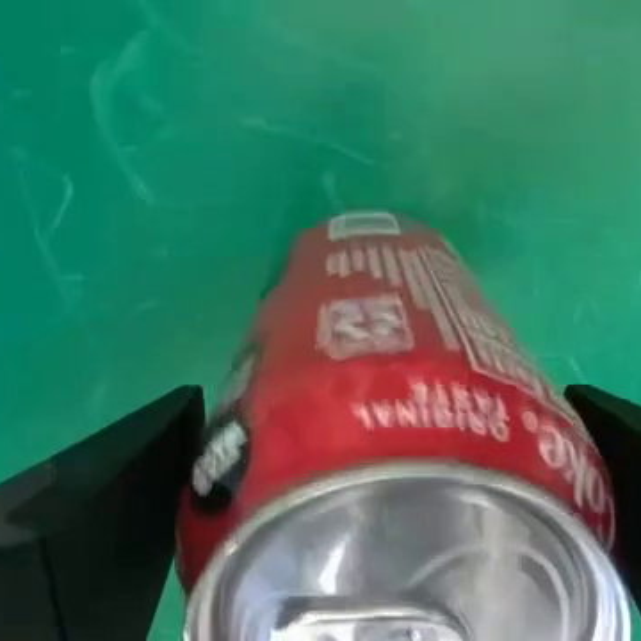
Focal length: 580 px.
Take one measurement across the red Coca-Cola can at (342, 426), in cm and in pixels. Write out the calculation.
Actual size: about 5.1 cm
Endpoints: (212, 426), (584, 426)
Apparent size = 584 - 212 = 372 px
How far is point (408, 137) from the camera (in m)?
0.169
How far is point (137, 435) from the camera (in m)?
0.082
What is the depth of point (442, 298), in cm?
10.2
